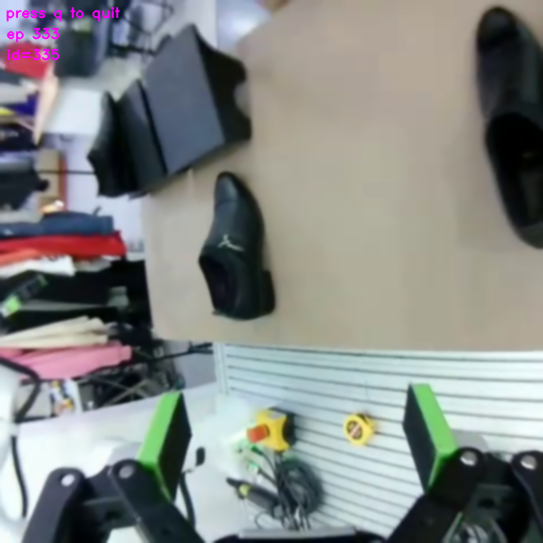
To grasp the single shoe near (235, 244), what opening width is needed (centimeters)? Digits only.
10.8
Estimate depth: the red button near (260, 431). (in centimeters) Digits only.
86.6
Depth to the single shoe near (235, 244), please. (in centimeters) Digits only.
66.2
